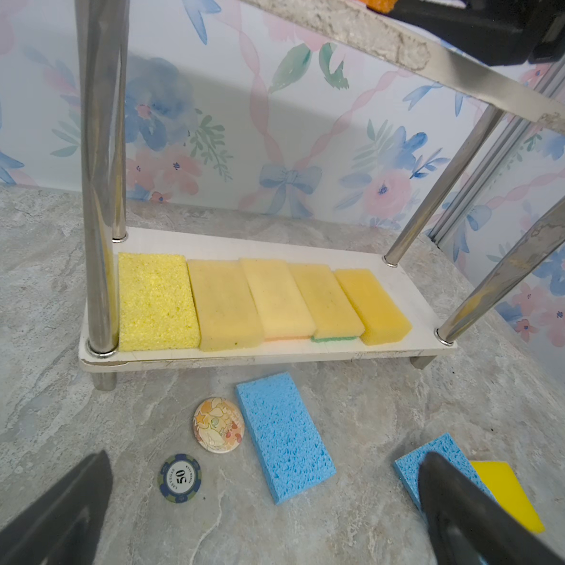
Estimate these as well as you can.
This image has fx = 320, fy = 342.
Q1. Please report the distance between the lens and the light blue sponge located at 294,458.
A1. ~34.4 cm

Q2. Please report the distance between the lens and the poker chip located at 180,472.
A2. ~31.1 cm

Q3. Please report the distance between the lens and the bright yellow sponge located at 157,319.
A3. ~32.4 cm

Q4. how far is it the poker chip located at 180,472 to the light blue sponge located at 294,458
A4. ~11.9 cm

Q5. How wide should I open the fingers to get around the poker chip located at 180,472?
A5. ~3.9 cm

